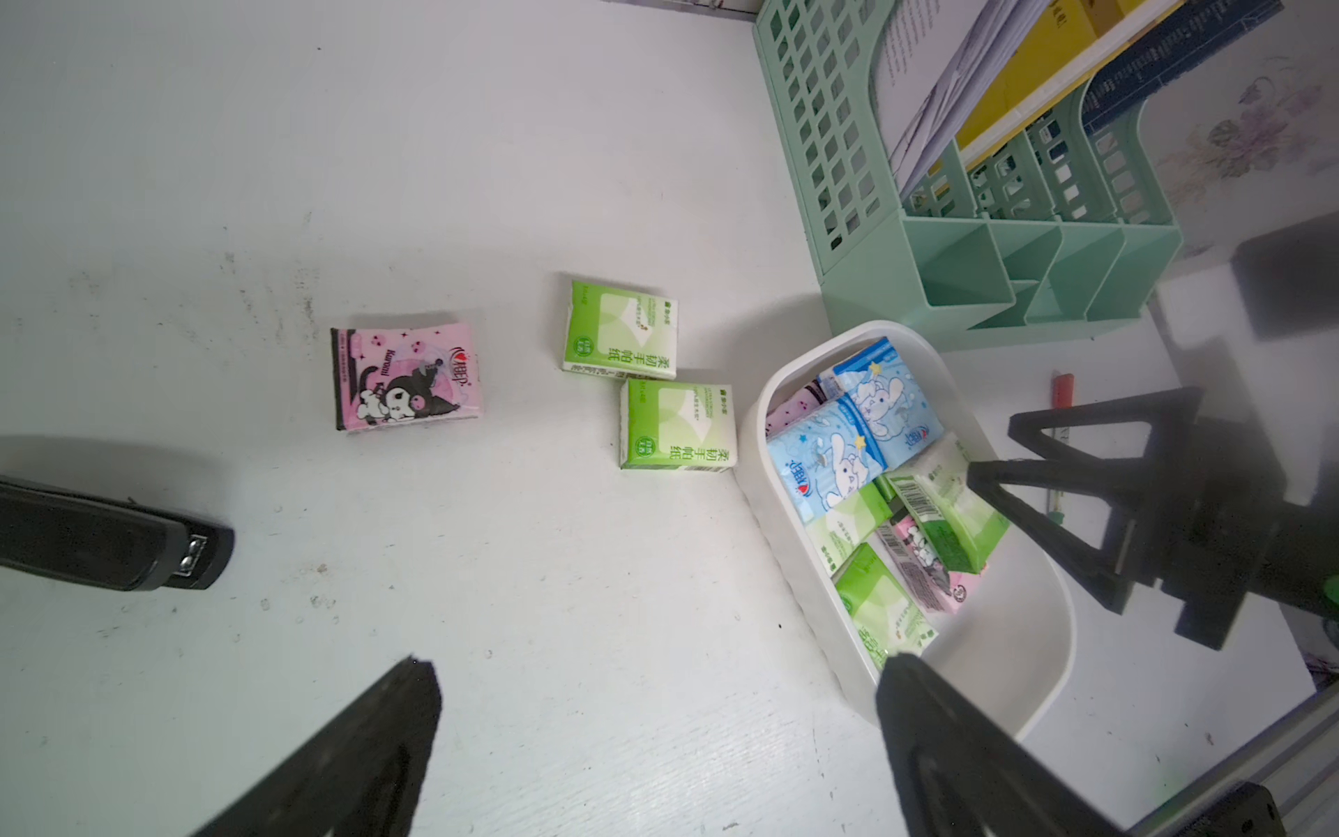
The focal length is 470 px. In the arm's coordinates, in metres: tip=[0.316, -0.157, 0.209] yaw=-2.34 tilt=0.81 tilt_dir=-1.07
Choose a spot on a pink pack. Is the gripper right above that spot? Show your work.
Pink pack: at (406, 373)
Spot straight below the gripper: (560, 603)
Error right in the image ≈ -0.093 m
Error up in the image ≈ 0.116 m
Image right, in the arm's axes = (cos(yaw), sin(yaw)) = (cos(-2.34), sin(-2.34)) = (-0.696, -0.718)
Image up, in the arm's axes = (-sin(yaw), cos(yaw)) = (0.718, -0.696)
Move = error right · image right + error up · image up = -0.093 · (-0.696, -0.718) + 0.116 · (0.718, -0.696) = (0.148, -0.014) m
Goal = tip + move = (0.316, -0.157) + (0.148, -0.014) = (0.464, -0.171) m
Distance to move = √(0.148² + (-0.014)²) = 0.149 m
Lined up (within 0.02 m)? 0.149 ≥ 0.02, so no
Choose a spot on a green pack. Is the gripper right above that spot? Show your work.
Green pack: at (621, 323)
Spot straight below the gripper: (560, 603)
Error right in the image ≈ 0.027 m
Error up in the image ≈ 0.161 m
Image right, in the arm's axes = (cos(yaw), sin(yaw)) = (cos(-2.34), sin(-2.34)) = (-0.696, -0.718)
Image up, in the arm's axes = (-sin(yaw), cos(yaw)) = (0.718, -0.696)
Move = error right · image right + error up · image up = 0.027 · (-0.696, -0.718) + 0.161 · (0.718, -0.696) = (0.097, -0.131) m
Goal = tip + move = (0.316, -0.157) + (0.097, -0.131) = (0.413, -0.288) m
Distance to move = √(0.097² + (-0.131)²) = 0.163 m
Lined up (within 0.02 m)? 0.163 ≥ 0.02, so no
